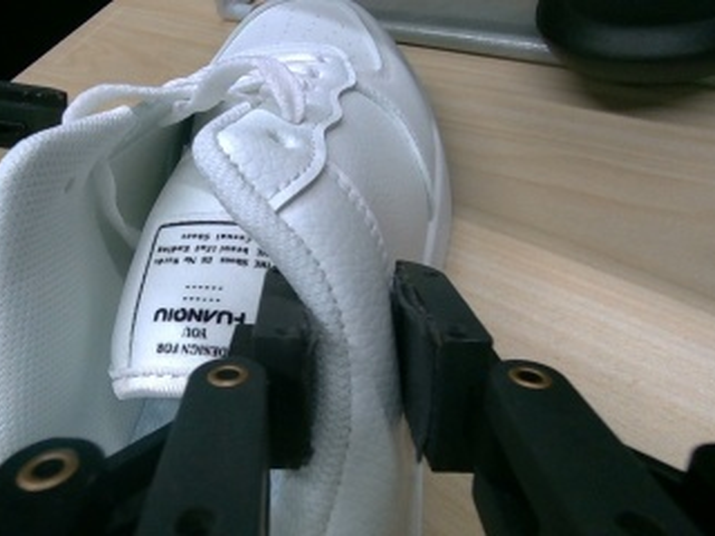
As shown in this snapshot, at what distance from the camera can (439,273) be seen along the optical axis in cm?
10.0

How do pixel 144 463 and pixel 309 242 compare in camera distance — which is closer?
pixel 144 463

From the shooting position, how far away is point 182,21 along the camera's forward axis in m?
0.371

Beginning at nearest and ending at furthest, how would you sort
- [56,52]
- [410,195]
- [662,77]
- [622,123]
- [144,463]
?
[144,463]
[410,195]
[662,77]
[622,123]
[56,52]

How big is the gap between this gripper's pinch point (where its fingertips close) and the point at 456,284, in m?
0.079

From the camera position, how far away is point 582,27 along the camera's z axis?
7.49 inches

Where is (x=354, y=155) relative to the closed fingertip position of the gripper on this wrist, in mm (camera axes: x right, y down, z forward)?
(1, -35, 3)

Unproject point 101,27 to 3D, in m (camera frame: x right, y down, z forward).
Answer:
(-0.227, -0.213, 0.407)

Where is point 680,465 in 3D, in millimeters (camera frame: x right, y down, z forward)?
(85, 52, 136)

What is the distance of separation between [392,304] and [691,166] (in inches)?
5.98

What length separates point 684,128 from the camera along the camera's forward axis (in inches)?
7.79

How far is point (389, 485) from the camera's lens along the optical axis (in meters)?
0.088

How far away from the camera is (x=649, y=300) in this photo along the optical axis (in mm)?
163

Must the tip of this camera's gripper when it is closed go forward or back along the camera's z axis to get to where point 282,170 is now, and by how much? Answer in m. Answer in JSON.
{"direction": "back", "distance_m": 0.020}

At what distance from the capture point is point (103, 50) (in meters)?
0.380

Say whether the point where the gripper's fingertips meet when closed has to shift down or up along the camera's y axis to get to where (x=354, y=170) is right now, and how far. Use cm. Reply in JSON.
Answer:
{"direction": "up", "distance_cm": 3.1}

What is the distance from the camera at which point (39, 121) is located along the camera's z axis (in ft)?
0.804

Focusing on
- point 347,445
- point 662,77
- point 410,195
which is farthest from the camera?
point 662,77

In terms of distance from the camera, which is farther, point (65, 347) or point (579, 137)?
point (579, 137)

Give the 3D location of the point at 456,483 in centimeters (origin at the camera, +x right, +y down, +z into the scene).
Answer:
(2.8, 6.1, 14.0)

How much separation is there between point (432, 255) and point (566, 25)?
0.356 ft

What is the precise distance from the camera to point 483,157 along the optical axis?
0.214 metres

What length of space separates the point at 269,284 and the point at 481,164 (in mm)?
146

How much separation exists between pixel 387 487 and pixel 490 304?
0.099 meters

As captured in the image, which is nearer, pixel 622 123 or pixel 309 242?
pixel 309 242

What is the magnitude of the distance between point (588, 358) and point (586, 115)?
0.111m

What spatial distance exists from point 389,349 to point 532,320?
92 mm
